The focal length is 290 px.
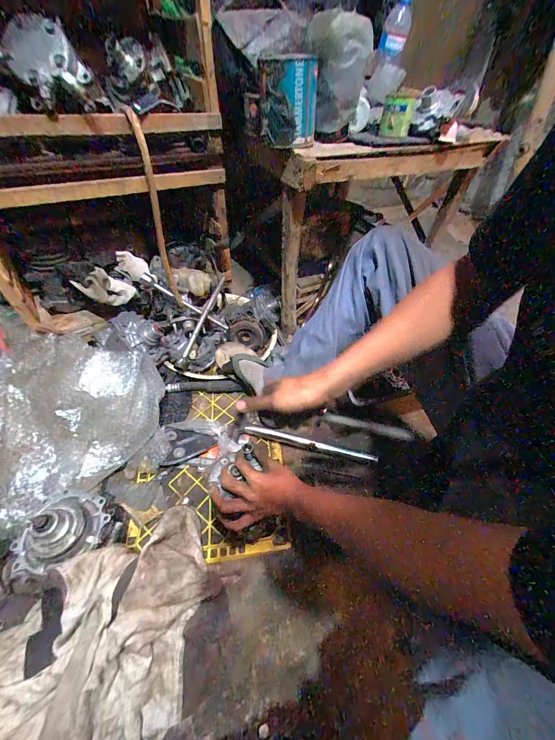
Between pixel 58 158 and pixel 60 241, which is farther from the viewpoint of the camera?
pixel 60 241

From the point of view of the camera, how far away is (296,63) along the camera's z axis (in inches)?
18.49

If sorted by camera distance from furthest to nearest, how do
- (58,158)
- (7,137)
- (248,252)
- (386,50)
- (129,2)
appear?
(248,252)
(386,50)
(58,158)
(7,137)
(129,2)

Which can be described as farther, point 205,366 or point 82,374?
point 205,366

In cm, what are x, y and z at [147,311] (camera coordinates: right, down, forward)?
(-36.4, -16.4, 80.7)

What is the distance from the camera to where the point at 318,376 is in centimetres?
39.2

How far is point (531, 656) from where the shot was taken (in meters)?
0.274

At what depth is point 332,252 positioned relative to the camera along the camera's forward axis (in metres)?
0.821

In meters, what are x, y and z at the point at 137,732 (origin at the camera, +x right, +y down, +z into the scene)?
(-0.175, 0.453, 0.362)

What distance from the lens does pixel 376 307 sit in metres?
0.601

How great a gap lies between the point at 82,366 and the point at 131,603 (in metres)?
0.444

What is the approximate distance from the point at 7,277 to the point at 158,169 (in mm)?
438

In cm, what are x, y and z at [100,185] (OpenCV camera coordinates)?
(-39.1, -40.8, 64.0)

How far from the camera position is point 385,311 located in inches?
23.64

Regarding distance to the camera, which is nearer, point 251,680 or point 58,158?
point 251,680

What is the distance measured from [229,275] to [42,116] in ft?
1.865

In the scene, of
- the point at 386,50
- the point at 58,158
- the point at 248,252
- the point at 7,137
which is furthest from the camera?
the point at 248,252

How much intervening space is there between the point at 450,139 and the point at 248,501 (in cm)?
87.0

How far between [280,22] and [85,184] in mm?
505

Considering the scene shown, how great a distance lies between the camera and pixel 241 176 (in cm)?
74.8

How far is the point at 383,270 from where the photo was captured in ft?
1.878

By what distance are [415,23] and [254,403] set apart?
40.32 inches

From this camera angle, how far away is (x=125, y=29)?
1.647 ft
